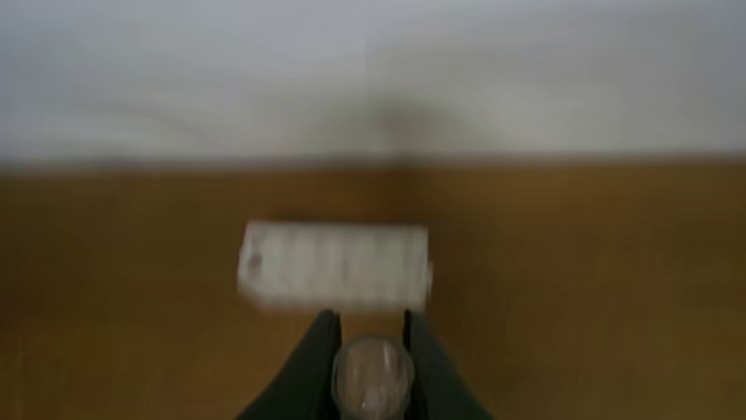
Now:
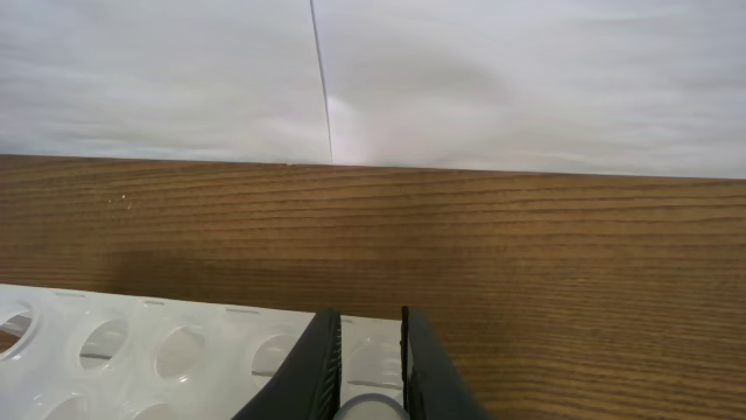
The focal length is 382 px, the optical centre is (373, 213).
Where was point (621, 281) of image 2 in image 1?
[524, 224]
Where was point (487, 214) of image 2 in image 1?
[459, 191]
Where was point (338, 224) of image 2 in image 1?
[381, 202]
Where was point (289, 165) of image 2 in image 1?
[349, 168]
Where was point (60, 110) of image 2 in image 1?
[226, 148]
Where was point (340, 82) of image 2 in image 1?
[381, 131]
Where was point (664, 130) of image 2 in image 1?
[549, 144]
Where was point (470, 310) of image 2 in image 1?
[449, 241]
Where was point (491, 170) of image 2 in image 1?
[461, 166]
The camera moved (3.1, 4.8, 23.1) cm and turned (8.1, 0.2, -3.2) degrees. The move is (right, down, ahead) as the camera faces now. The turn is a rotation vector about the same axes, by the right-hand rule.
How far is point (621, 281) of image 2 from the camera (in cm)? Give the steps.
In image 1: (524, 224)
Lens distortion: small
Corrected for the turn = (524, 224) rotated by (-8.1, -0.2, 3.2) degrees = (522, 287)
Shift in x = 522 - 621 = -99 px
Pixels from centre = 522 - 373 = 149 px
Depth = (focal length * move right - pixels from centre * move ahead) / shift = (382 * 3.1 - 149 * 23.1) / (-99) = (1184.2 - 3441.9) / (-99) = -2257.7 / (-99) = 22.8 cm
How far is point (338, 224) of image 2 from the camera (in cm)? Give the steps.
In image 1: (381, 202)
Lens distortion: small
Corrected for the turn = (381, 202) rotated by (-8.1, -0.2, 3.2) degrees = (379, 257)
Shift in x = 379 - 338 = 41 px
Pixels from centre = 379 - 373 = 6 px
Depth = (focal length * move right - pixels from centre * move ahead) / shift = (382 * 3.1 - 6 * 23.1) / 41 = (1184.2 - 138.6) / 41 = 1045.6 / 41 = 25.5 cm
